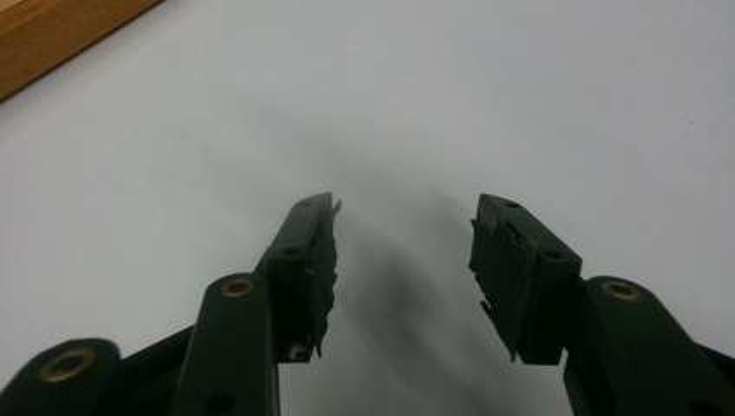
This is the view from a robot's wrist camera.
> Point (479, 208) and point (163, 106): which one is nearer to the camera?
Point (479, 208) is nearer the lens.
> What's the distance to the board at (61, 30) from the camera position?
Depth: 0.144 meters.
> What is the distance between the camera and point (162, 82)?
The camera is 0.152 meters from point (162, 82).
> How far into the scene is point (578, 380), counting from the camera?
Its depth is about 0.067 meters.
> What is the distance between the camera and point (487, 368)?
Roughly 0.113 meters.
